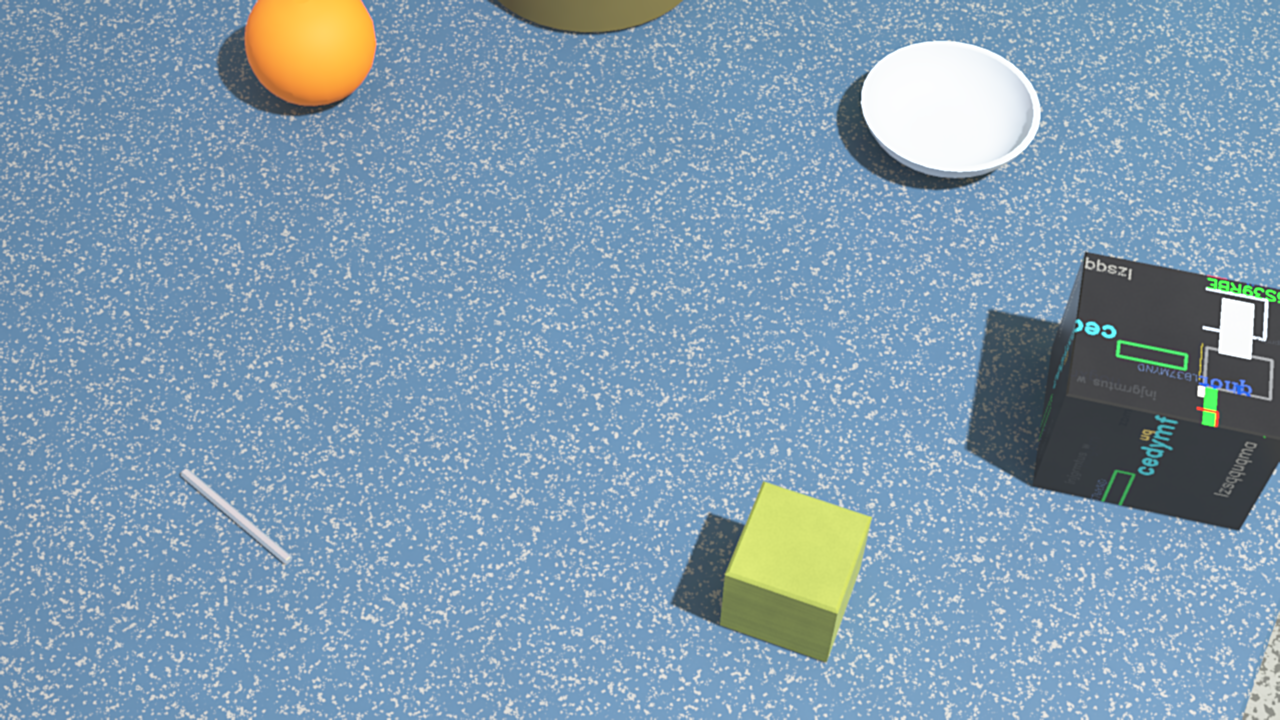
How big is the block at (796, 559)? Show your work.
True size ≈ 6.2 cm
Endpoints: (768, 641), (818, 499)
Apparent size = √((818 − 768)² + (641 − 499)²) = 151 px
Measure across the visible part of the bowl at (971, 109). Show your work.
True size ≈ 8.7 cm
Endpoints: (863, 109), (1039, 109)
Apparent size = 1039 − 863 = 176 px
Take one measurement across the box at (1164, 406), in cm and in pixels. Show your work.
True size ≈ 10.4 cm
Endpoints: (1145, 510), (1191, 272)
Apparent size = √((1191 − 1145)² + (510 − 272)²) = 242 px
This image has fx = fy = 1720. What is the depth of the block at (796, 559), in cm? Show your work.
Depth = focal length × true size ÷ apparent size = 1720 × 6.2 ÷ 151 = 70.6 cm
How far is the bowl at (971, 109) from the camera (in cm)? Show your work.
Depth = focal length × true size ÷ apparent size = 1720 × 8.7 ÷ 176 = 85.0 cm
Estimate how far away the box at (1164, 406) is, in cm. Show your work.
Depth = focal length × true size ÷ apparent size = 1720 × 10.4 ÷ 242 = 73.9 cm
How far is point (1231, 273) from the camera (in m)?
0.82
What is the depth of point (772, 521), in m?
0.69
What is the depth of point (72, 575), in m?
0.72
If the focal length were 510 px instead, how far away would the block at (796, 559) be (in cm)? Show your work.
Depth = focal length × true size ÷ apparent size = 510 × 6.2 ÷ 151 = 20.9 cm
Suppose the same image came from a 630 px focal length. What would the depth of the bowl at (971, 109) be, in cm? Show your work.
Depth = focal length × true size ÷ apparent size = 630 × 8.7 ÷ 176 = 31.1 cm
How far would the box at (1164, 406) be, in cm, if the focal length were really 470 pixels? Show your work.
Depth = focal length × true size ÷ apparent size = 470 × 10.4 ÷ 242 = 20.2 cm
